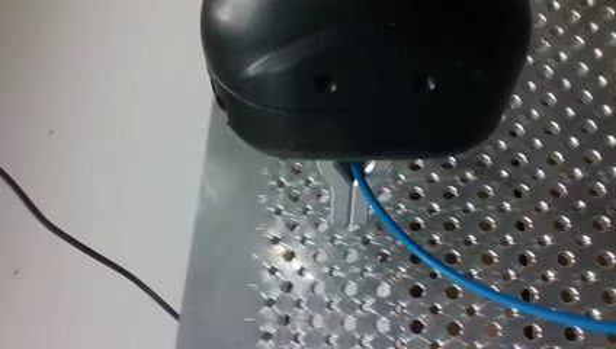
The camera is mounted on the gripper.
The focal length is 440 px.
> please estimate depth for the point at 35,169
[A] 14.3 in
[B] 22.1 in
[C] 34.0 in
[A]
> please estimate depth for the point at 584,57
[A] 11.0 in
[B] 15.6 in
[A]
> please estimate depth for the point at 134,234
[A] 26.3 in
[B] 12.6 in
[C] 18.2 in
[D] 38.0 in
[B]
